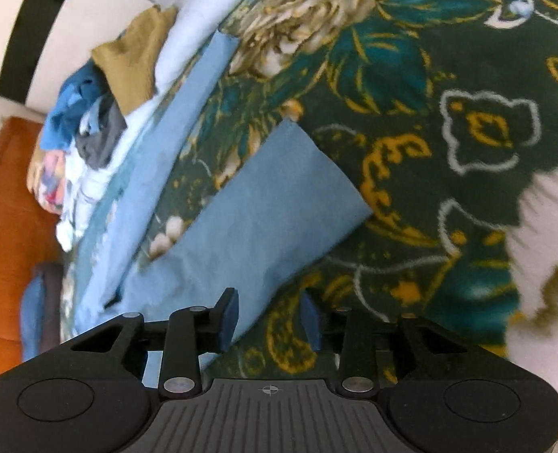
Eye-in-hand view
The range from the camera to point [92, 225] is 70.6cm.
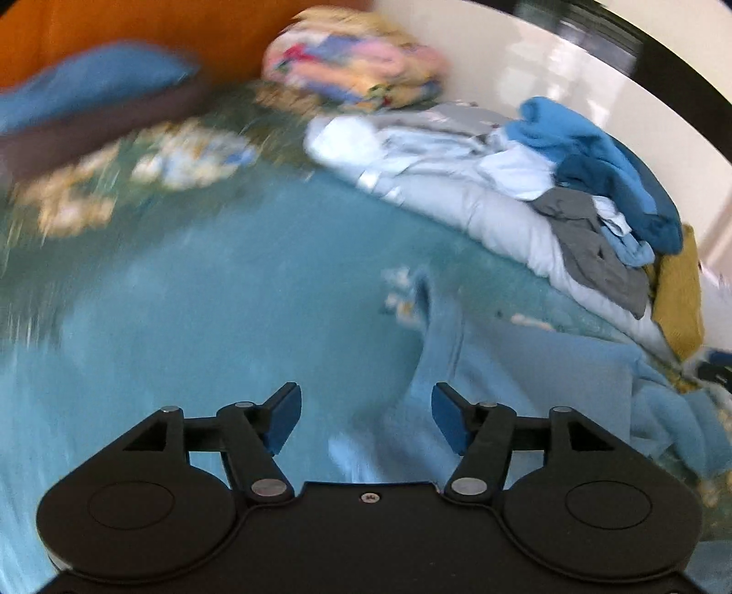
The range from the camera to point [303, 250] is 33.7cm.
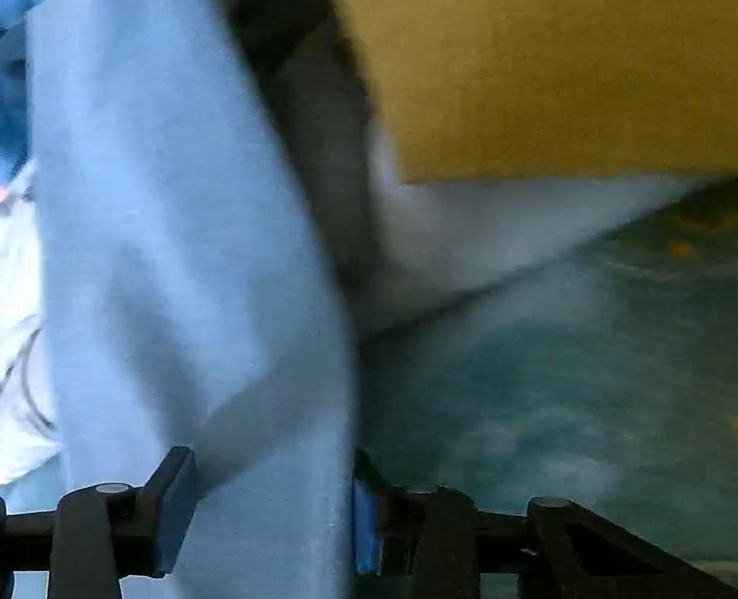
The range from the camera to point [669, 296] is 12.8cm.
